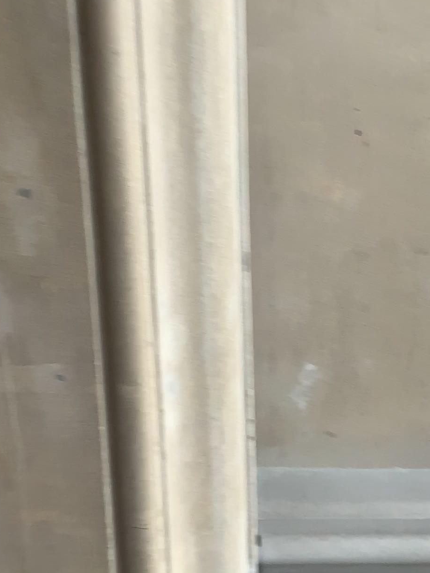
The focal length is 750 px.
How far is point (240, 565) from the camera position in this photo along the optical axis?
1.29 m

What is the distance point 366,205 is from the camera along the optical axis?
1.30 metres

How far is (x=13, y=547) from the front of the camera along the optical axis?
1.08 metres

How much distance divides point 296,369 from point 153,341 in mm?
410

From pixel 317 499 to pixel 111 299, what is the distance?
67 cm

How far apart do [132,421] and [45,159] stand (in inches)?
14.7

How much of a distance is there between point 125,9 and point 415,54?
55 centimetres

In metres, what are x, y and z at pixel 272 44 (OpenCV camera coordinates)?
(0.10, -0.40, 1.24)

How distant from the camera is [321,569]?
4.68 feet

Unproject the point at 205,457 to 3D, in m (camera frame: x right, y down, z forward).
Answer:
(-0.02, 0.27, 1.21)

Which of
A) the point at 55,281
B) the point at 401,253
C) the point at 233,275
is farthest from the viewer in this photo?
the point at 401,253

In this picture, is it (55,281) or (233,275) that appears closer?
(55,281)

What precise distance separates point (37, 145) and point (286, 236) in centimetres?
53

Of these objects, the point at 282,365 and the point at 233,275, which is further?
the point at 282,365

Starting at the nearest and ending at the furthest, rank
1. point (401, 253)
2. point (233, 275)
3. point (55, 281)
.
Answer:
point (55, 281)
point (233, 275)
point (401, 253)

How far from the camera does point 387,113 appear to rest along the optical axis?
49.6 inches

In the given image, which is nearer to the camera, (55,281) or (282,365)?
(55,281)

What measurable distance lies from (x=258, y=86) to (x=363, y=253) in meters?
0.34

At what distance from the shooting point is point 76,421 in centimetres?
102

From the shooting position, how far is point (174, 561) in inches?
47.2

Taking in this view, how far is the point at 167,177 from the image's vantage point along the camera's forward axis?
3.50 feet

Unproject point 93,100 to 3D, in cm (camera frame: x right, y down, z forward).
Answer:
(-15, -23, 92)

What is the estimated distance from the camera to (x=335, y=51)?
124cm
